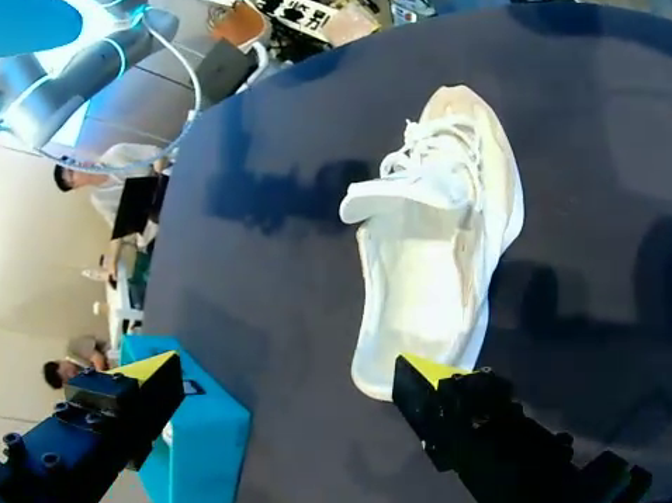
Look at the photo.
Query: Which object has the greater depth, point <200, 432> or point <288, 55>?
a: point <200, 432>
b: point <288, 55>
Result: b
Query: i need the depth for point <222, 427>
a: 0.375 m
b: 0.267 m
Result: a
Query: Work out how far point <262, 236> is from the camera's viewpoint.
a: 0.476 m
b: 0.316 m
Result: a
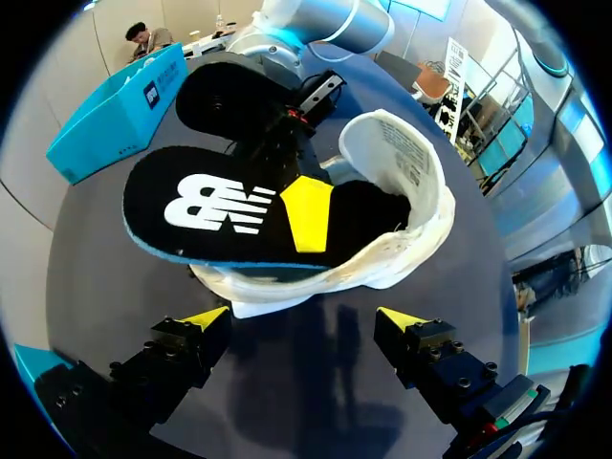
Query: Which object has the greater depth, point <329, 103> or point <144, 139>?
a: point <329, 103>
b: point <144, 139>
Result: b
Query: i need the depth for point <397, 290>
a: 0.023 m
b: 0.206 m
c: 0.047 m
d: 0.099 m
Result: b
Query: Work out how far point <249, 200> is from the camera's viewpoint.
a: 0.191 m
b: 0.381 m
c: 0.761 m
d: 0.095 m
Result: d
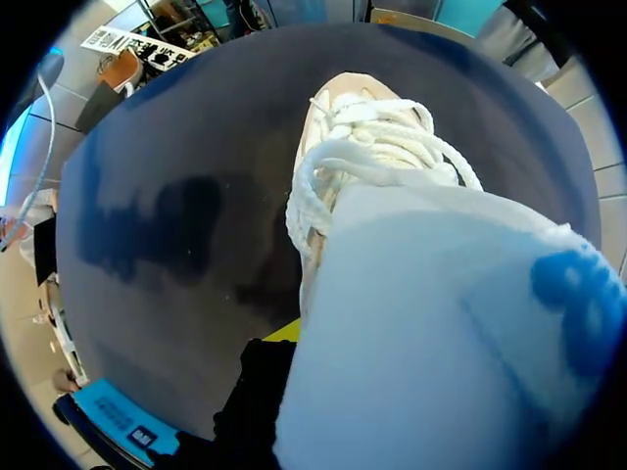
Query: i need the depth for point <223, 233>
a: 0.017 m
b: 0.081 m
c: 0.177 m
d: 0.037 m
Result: c
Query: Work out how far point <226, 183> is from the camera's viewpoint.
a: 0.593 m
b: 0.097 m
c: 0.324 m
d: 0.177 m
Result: d
